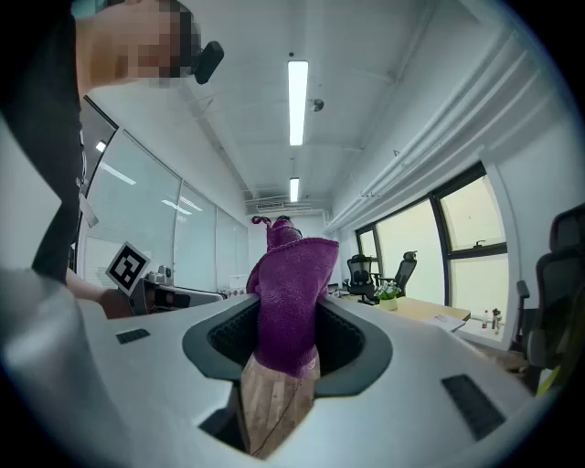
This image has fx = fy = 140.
distance from the spot at 237,143 to the cloth seen at 288,303:
3.19 m.
foreground pick, the spot at 188,264 vs the cloth seen at 288,303:
The cloth seen at 288,303.
extra camera distance the spot at 239,270 compared to the spot at 237,143:
1.25 m.
measured depth of the spot at 194,192:
2.01 m.
viewer distance to the spot at 231,167:
3.28 m.
